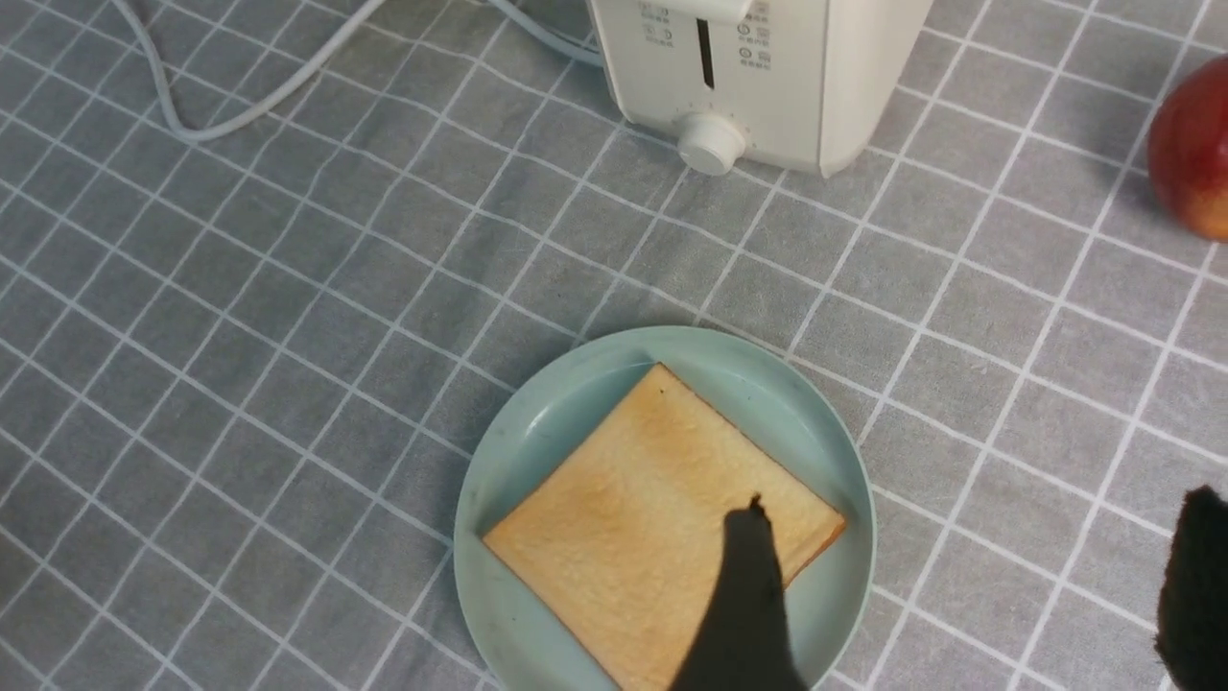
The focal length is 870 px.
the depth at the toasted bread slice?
37.7 centimeters
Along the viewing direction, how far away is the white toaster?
36.6 centimeters
